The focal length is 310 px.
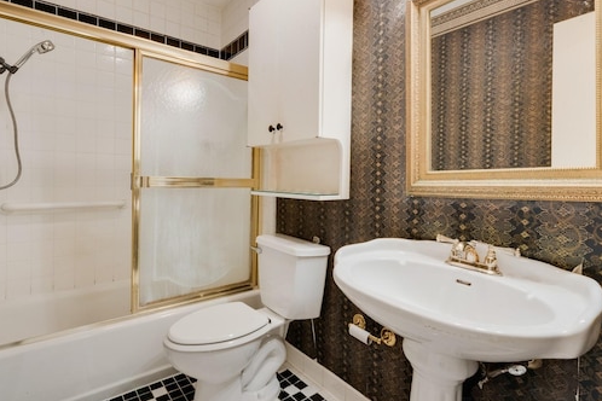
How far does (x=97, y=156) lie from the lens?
1984 mm

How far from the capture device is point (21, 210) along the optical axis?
1.74m

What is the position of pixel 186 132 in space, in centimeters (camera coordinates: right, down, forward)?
(-64, -38, 169)

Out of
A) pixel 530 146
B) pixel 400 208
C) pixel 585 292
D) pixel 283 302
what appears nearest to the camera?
pixel 585 292

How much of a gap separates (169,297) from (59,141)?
3.98 ft

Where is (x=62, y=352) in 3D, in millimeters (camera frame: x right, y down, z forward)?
(-1030, 650, 1323)

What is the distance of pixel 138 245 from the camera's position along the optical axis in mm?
1584

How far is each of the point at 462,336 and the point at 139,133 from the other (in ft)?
5.12

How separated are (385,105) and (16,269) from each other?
2.21 meters

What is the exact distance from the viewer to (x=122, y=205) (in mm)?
2061

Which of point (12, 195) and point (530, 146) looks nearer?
point (530, 146)

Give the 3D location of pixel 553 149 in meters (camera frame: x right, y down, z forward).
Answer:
(0.69, -0.14, 0.89)

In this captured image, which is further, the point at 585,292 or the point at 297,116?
the point at 297,116

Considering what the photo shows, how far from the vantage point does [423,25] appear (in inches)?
44.7

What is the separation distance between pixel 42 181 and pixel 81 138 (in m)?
0.34

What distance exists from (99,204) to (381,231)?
5.83 feet

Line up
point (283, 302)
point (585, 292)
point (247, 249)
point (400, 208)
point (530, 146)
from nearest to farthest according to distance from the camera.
1. point (585, 292)
2. point (530, 146)
3. point (400, 208)
4. point (283, 302)
5. point (247, 249)

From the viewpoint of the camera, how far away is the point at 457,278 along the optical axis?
968 millimetres

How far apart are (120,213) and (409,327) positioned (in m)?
2.02

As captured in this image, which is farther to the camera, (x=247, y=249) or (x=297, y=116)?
(x=247, y=249)

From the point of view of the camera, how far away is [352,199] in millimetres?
1437

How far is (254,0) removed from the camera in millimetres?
1981

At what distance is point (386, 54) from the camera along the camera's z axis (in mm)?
1260
